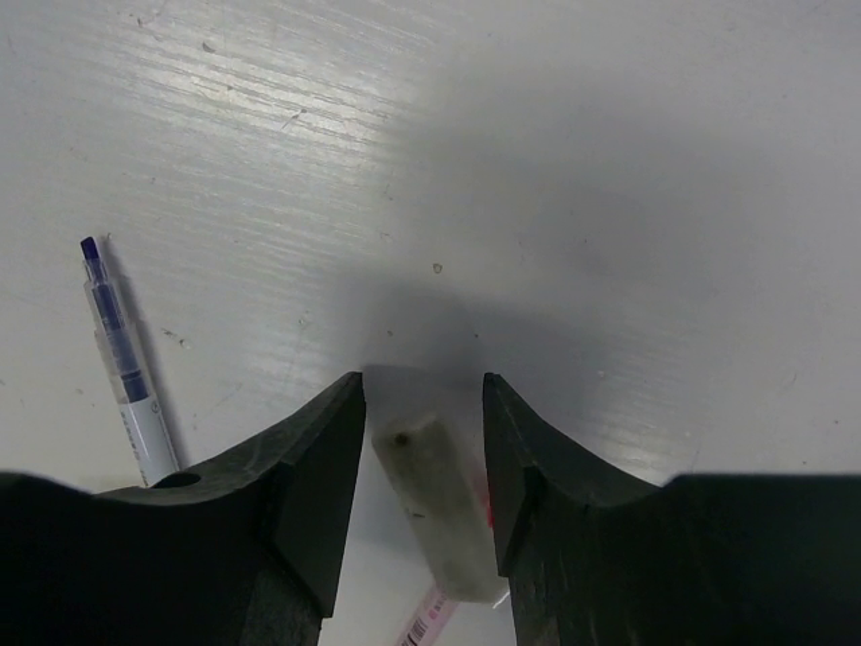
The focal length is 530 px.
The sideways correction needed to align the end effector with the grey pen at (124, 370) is 3 inches to the left.
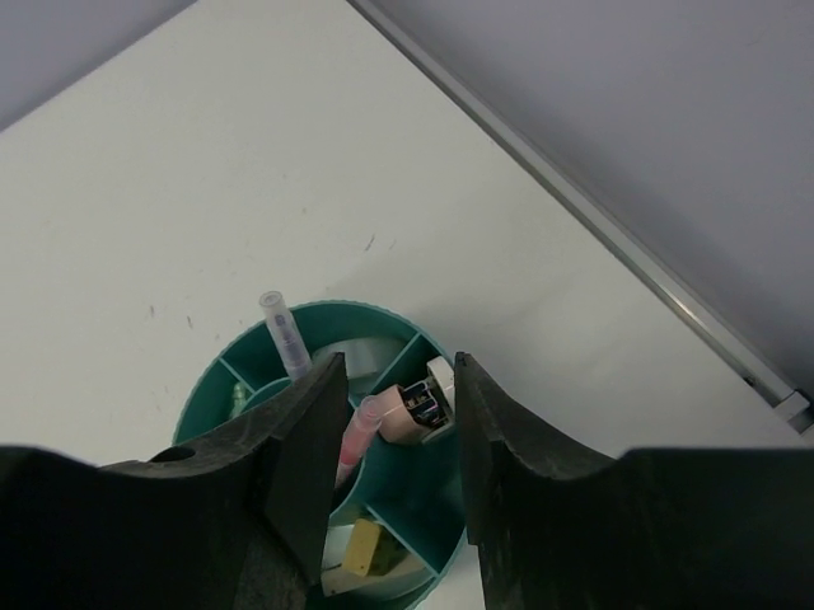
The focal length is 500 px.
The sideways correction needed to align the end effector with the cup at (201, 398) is 4 inches to the left.
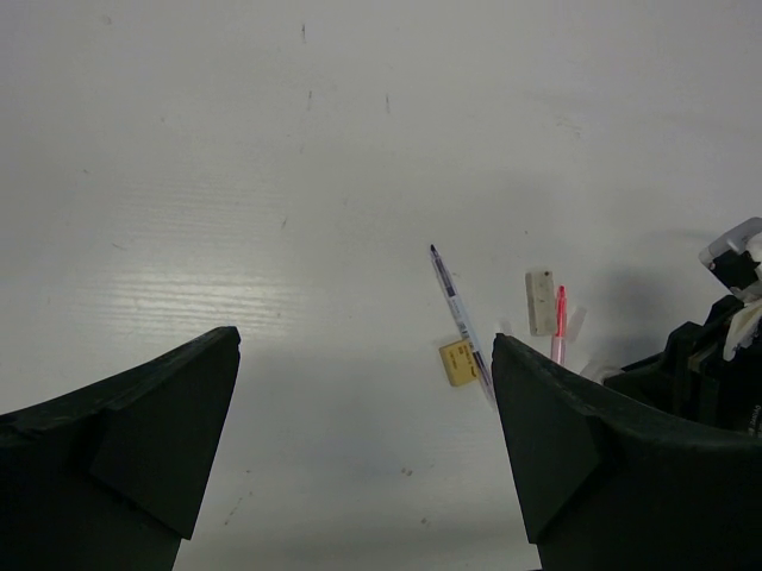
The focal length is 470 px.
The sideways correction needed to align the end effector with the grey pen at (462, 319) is 3 inches to the right.
